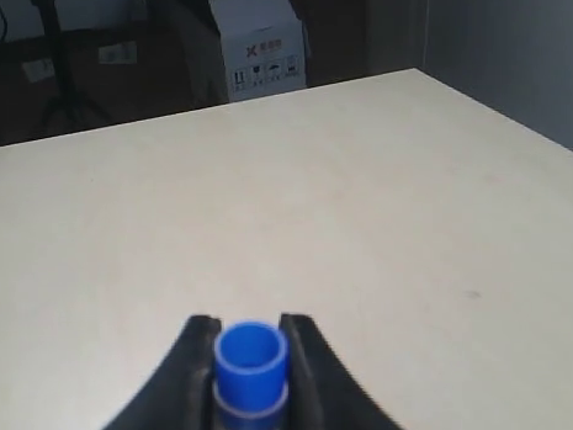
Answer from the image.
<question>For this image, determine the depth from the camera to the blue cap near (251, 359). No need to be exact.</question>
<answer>I'd estimate 10 cm.</answer>
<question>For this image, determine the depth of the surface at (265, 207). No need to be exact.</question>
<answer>I'd estimate 51 cm.</answer>
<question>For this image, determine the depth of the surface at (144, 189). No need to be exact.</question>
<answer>I'd estimate 55 cm.</answer>
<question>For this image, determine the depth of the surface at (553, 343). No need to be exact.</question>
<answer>I'd estimate 36 cm.</answer>
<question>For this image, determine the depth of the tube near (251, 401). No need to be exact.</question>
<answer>I'd estimate 9 cm.</answer>
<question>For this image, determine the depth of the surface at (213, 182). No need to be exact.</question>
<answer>I'd estimate 55 cm.</answer>
